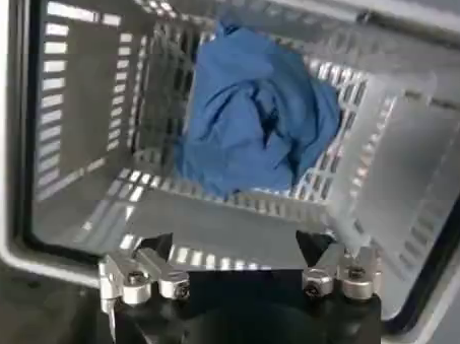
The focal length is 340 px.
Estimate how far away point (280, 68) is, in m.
0.37
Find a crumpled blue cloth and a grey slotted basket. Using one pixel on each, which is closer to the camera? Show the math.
Crumpled blue cloth: at (253, 116), depth ≈ 35.4 cm
Grey slotted basket: at (20, 176), depth ≈ 28.7 cm
Depths: 28.7 < 35.4
Closer to the camera: grey slotted basket
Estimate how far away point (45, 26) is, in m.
0.26
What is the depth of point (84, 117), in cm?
35.8
